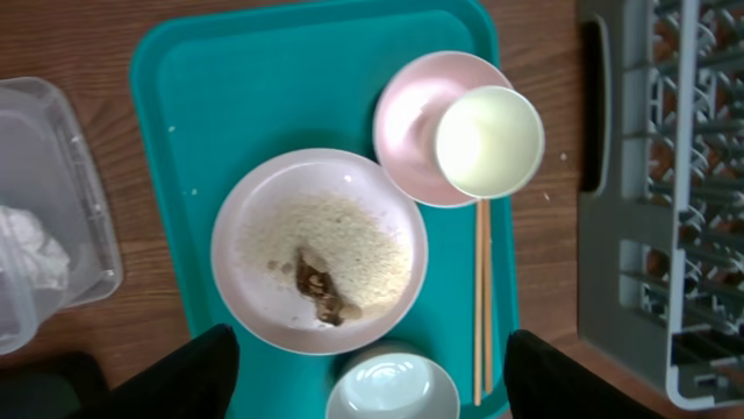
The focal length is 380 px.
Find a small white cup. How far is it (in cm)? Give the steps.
Pixel: (479, 168)
Edge pixels: (489, 86), (489, 198)
Span in the image = 198 - 86 = 112 px
Real span: about 7.5 cm
Depth = focal length * real span / span in the image = 380 * 7.5 / 112 = 25.4 cm
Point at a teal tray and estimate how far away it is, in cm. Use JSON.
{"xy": [259, 80], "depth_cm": 31.9}
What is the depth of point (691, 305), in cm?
37.0
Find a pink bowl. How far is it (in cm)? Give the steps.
Pixel: (445, 73)
Edge pixels: (411, 197), (458, 53)
Span in the image = sqrt((458 - 411)^2 + (197 - 53)^2) = 151 px
Real span: about 11.5 cm
Depth = focal length * real span / span in the image = 380 * 11.5 / 151 = 28.9 cm
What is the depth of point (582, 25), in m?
0.34
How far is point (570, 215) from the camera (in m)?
0.37
